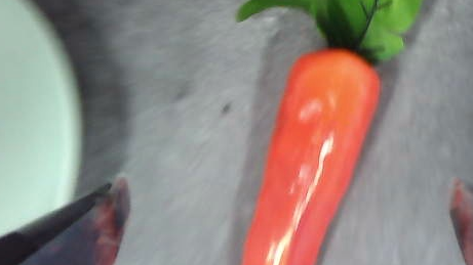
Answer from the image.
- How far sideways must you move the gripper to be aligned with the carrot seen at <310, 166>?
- Right by 0.7cm.
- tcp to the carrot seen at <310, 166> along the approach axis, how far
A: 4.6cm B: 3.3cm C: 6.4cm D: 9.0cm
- A: 4.6cm
